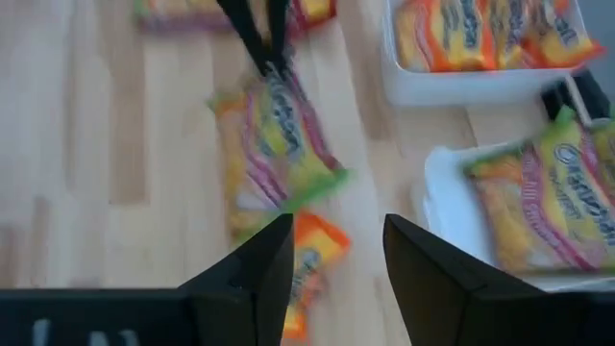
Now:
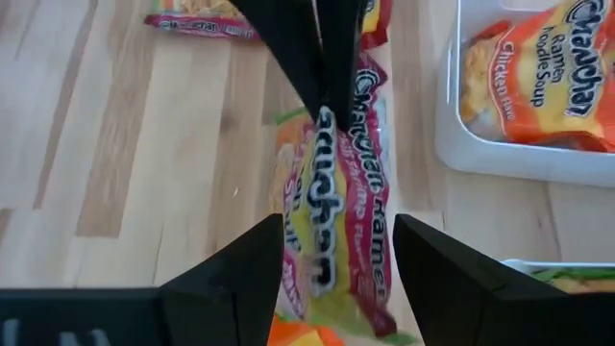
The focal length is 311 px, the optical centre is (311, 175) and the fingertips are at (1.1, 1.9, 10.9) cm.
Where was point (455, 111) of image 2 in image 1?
[394, 60]
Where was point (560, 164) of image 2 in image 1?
[471, 86]
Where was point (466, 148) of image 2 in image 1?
[405, 85]
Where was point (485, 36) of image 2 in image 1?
[407, 2]
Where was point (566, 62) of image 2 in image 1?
[459, 16]
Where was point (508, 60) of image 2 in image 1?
[424, 18]
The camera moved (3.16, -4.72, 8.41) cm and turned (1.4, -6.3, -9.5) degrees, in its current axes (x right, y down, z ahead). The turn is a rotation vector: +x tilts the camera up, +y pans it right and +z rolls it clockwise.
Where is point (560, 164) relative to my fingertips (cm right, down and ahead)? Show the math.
Match in image 1: (471, 86)
Lens distortion: small
Without the rotation = (471, 86) rotated by (-1.4, 6.3, 9.5) degrees = (529, 121)
Disparity in y = 121 - 164 = -43 px
Pixels from centre = 121 - 175 = -54 px
Depth = (focal length · move down - pixels from centre · move ahead) / disparity = (311 · (-4.72) - (-54) · 8.41) / (-43) = (-1467.92 - (-454.14)) / (-43) = -1013.78 / (-43) = 23.6 cm
Right of the camera ≈ 19.2 cm
Down from the camera ≈ -0.9 cm
From the fingertips = (right, down, depth) - fingertips = (19.2, -0.9, 23.6) - (1.1, 1.9, 10.9) = (18.1, -2.8, 12.7) cm
Between the fingers? no
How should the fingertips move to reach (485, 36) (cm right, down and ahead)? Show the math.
Match in image 1: (407, 2)
Lens distortion: small
Without the rotation = (407, 2) rotated by (-1.4, 6.3, 9.5) degrees = (472, 26)
Disparity in x = 472 - 485 = -13 px
Pixels from centre = 472 - 311 = 161 px
Depth = (focal length · move right - pixels from centre · move ahead) / disparity = (311 · 3.16 - 161 · 8.41) / (-13) = (982.76 - 1354.01) / (-13) = -371.25 / (-13) = 28.6 cm
Right of the camera ≈ 16.3 cm
Down from the camera ≈ -13.1 cm
From the fingertips = (right, down, depth) - fingertips = (16.3, -13.1, 28.6) - (1.1, 1.9, 10.9) = (15.2, -15.0, 17.7) cm
Between the fingers? no
